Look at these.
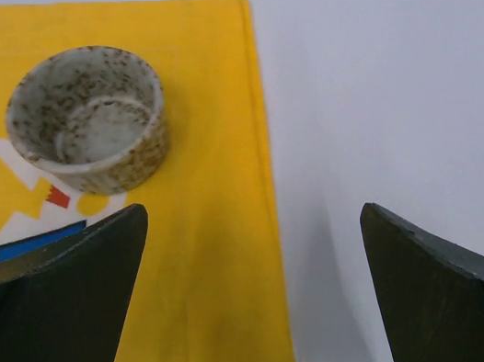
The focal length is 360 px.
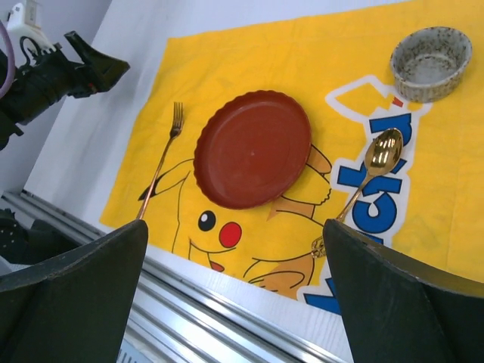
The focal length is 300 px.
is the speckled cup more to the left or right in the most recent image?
Right
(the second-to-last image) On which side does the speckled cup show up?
Left
